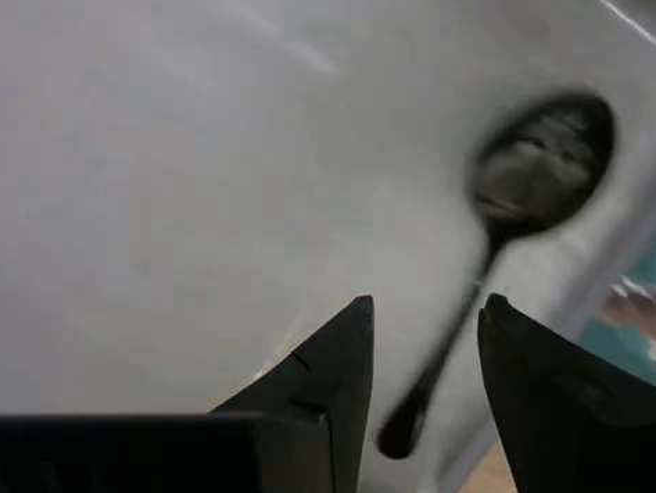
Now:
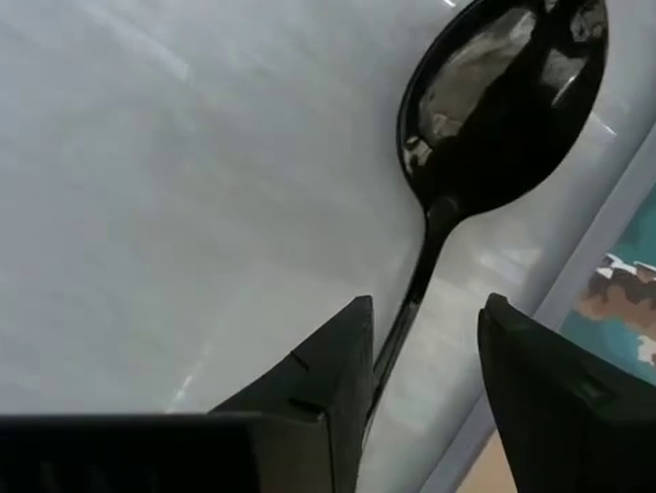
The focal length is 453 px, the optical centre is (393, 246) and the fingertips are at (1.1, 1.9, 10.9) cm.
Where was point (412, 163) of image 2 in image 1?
[478, 197]
